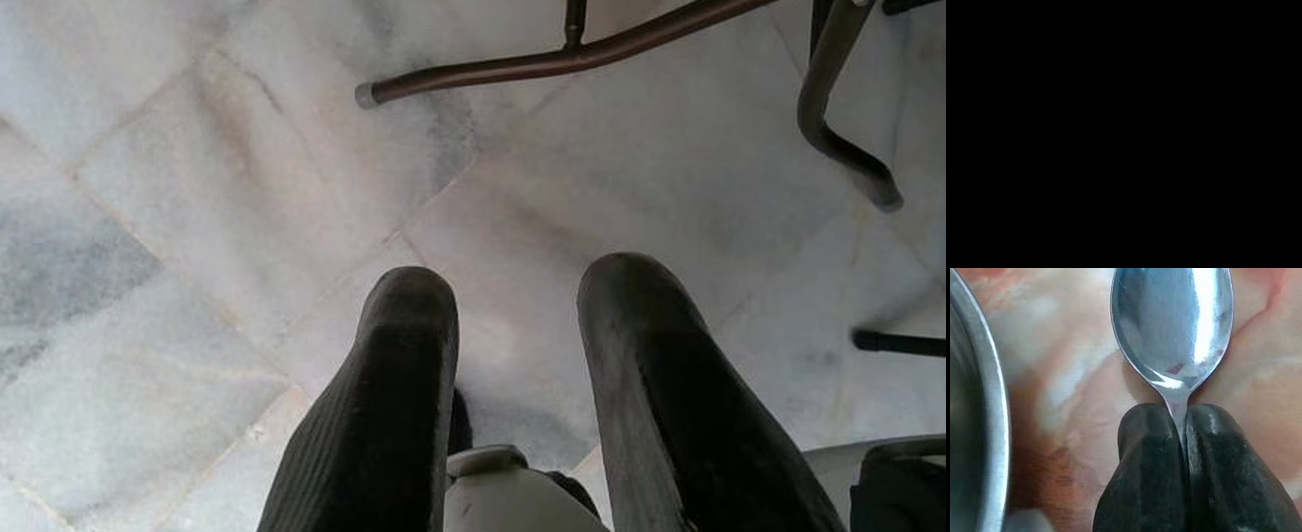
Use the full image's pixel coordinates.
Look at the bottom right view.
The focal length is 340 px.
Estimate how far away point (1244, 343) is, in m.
0.120
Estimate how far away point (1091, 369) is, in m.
0.117
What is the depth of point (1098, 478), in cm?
10.1
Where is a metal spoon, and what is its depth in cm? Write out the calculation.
Location: (1171, 299)
Edge pixels: (1116, 336), (1229, 336)
Size in pixels = 1229 - 1116 = 113 px
True size ≈ 4.0 cm
Distance from the camera = focal length × true size / size in pixels = 340 × 4.0 / 113 = 12.0 cm
